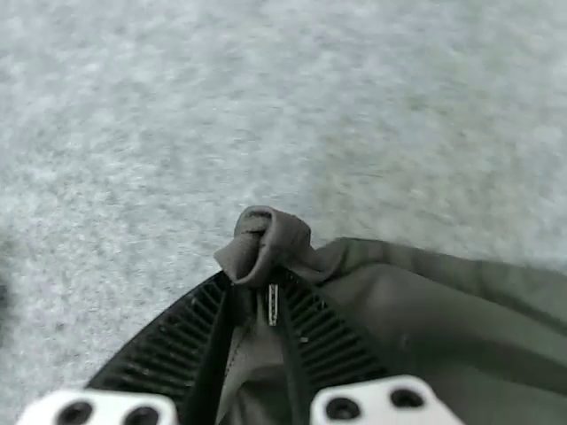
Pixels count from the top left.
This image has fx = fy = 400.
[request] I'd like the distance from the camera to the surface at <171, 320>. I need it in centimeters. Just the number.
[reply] 10.1
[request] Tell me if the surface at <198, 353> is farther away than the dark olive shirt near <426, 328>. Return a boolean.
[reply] false
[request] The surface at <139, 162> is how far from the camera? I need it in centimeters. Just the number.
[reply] 18.2
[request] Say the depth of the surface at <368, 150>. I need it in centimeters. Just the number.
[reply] 18.5
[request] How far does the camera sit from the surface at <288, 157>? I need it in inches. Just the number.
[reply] 7.3
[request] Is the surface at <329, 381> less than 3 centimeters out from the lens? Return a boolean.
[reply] false
